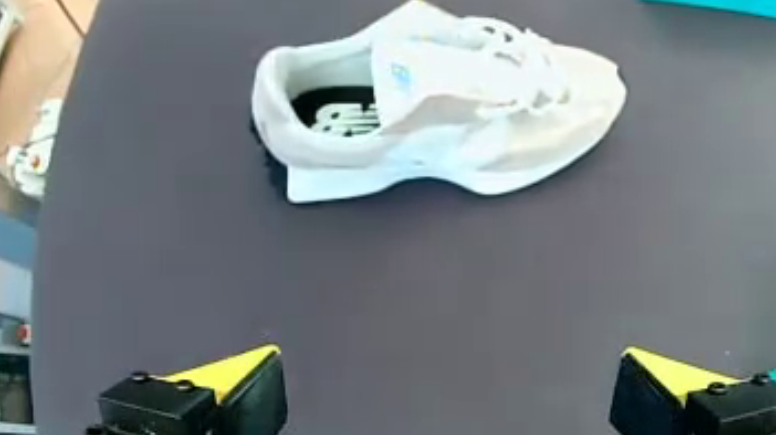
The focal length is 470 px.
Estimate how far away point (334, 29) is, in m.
0.418
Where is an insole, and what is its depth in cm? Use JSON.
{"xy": [337, 109], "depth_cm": 33.7}
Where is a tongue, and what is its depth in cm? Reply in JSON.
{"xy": [414, 69], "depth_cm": 29.6}
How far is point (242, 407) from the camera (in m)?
0.081
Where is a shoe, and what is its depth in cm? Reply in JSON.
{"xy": [474, 102], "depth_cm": 29.0}
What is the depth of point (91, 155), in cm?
35.5
